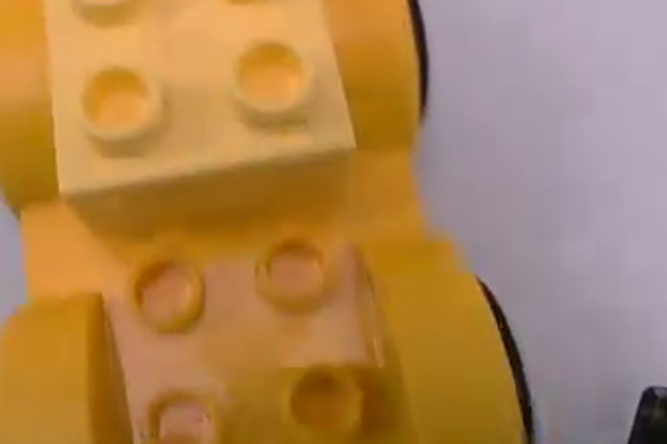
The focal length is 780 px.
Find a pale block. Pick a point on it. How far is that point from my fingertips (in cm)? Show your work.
Where the fingertips would meet: at (255, 439), depth ≈ 9.5 cm
Pale block: at (197, 28), depth ≈ 8.9 cm
Forward = object depth - fingertip depth = 8.9 - 9.5 = -0.6 cm
Right of the fingertips ≈ -0.7 cm
Down from the fingertips ≈ -5.0 cm
Distance = sqrt(forward^2 + right^2 + down^2) = sqrt((-0.6)^2 + (-0.7)^2 + (-5.0)^2) = 5.1 cm
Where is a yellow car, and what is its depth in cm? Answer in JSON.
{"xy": [229, 201], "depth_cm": 9.2}
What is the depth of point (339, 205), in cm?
9.8
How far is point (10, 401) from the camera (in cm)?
8.0
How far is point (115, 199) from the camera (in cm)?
8.7
